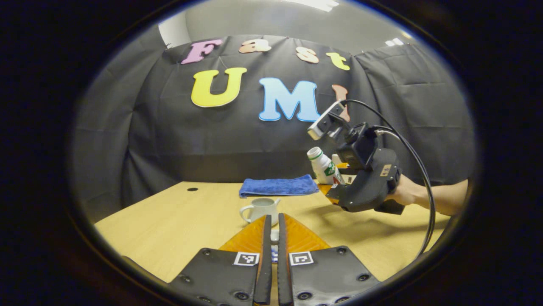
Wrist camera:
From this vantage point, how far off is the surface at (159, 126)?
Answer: 25.0 inches
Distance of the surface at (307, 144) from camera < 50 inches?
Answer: yes
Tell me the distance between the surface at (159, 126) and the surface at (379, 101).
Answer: 63.8 inches
